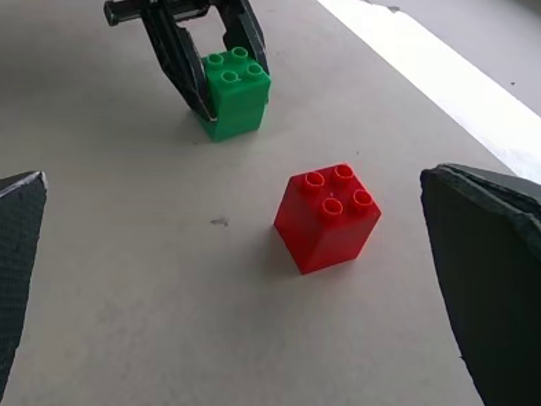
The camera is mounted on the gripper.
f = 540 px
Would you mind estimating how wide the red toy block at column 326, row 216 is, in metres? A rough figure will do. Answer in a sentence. Measured across, the red toy block at column 326, row 216 comes to 0.04 metres.
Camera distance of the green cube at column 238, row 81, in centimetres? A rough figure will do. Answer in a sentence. The range from the camera to the green cube at column 238, row 81 is 27 centimetres.
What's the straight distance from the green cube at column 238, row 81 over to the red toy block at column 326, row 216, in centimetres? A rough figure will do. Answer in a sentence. A straight line from the green cube at column 238, row 81 to the red toy block at column 326, row 216 would be 9 centimetres long.
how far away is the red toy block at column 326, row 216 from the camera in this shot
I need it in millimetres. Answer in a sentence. Along the camera's viewing axis, the red toy block at column 326, row 216 is 213 millimetres out.
